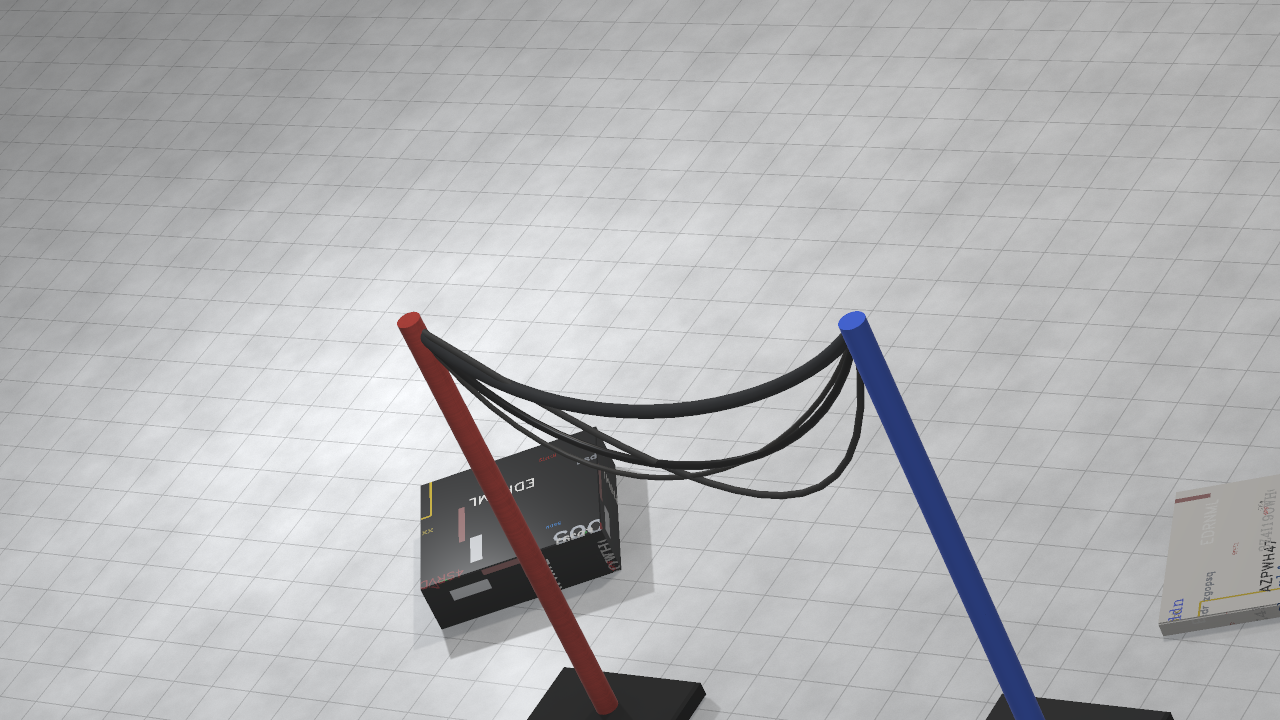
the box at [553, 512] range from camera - 347 cm
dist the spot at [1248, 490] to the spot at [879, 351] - 44 cm
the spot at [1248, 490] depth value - 324 cm
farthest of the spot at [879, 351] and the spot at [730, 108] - the spot at [730, 108]
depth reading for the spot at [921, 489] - 296 cm
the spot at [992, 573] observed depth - 329 cm
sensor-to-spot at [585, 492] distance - 347 cm
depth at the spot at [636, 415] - 306 cm
